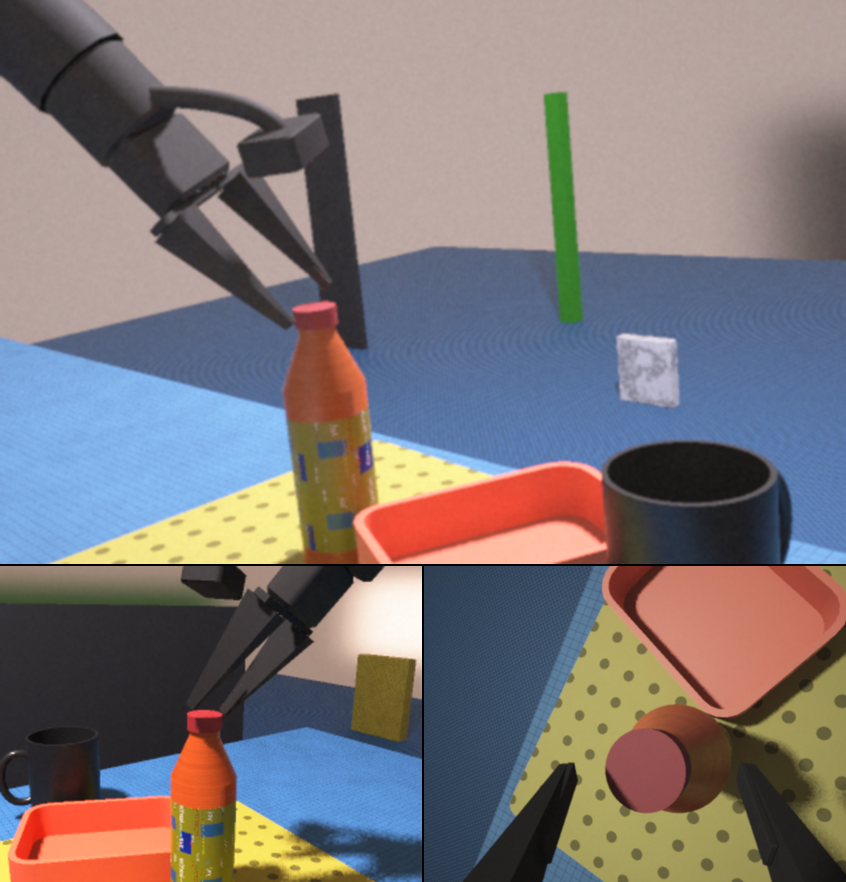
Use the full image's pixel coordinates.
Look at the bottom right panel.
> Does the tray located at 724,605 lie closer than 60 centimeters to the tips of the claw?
yes
